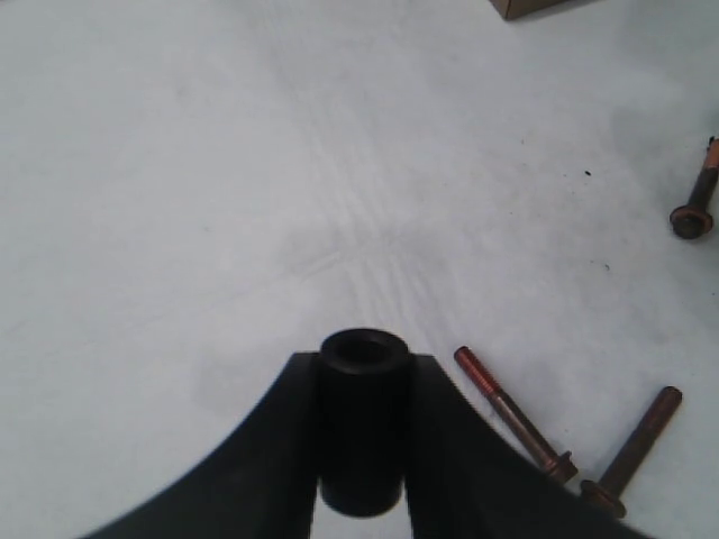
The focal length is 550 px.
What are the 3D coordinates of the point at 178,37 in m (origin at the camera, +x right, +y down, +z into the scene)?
(-0.129, -0.147, 0.395)

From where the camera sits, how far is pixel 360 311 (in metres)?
0.295

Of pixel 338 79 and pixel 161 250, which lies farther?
pixel 338 79

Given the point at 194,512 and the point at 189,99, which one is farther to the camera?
the point at 189,99

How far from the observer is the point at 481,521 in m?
0.062

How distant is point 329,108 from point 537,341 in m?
0.193

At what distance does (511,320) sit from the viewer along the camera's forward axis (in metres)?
0.291

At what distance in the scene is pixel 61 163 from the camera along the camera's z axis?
0.347m

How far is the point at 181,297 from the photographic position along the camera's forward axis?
11.91 inches

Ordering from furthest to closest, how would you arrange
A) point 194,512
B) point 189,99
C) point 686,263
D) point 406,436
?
point 189,99 → point 686,263 → point 406,436 → point 194,512

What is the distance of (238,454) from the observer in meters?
0.078

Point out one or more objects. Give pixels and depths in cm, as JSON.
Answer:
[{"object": "short black cylindrical sleeve", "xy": [362, 439], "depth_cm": 10.5}]

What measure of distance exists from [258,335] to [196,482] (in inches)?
8.80

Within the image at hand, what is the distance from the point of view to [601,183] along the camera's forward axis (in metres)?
0.328

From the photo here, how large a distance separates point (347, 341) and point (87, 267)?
0.249 metres

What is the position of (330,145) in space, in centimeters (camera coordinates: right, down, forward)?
(-1.8, -6.3, 34.7)

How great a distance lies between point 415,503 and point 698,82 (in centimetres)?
36.5

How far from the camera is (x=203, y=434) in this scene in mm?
269
